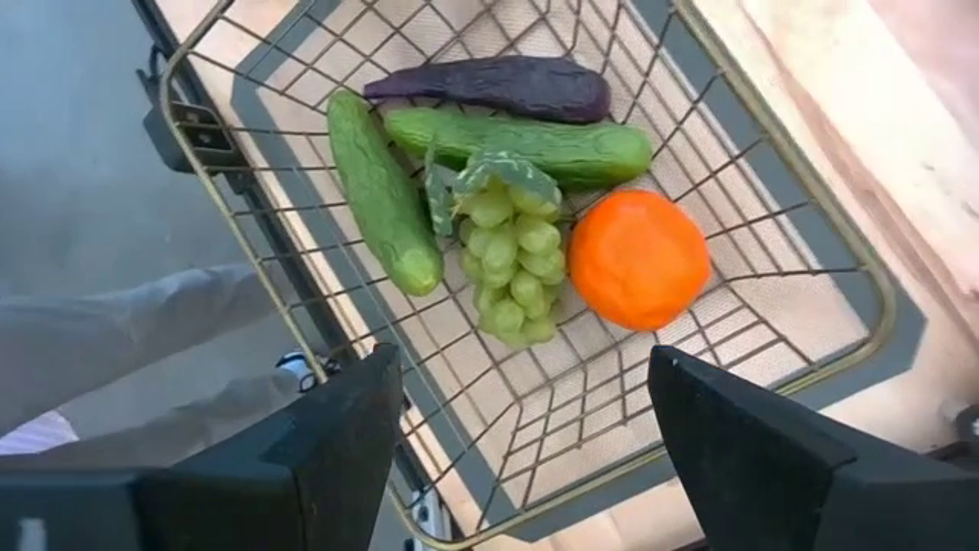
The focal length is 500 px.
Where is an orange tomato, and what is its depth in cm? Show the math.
Position in the image: (638, 262)
Opposite edges: (588, 210), (686, 308)
Apparent size = √((686 − 588)² + (308 − 210)²) = 139 px
Real size ≈ 7.1 cm
Depth = focal length × real size / apparent size = 500 × 7.1 / 139 = 25.5 cm
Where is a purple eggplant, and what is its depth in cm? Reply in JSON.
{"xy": [490, 88], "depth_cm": 29.3}
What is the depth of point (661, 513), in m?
0.318
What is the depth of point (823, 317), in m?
0.280
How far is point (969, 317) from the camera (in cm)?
26.0
